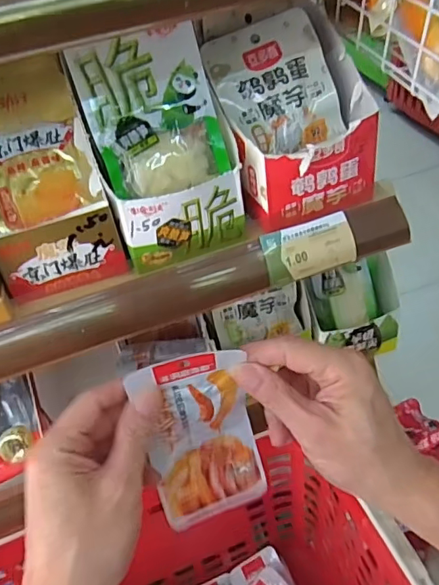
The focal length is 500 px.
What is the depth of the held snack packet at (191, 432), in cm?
35.1
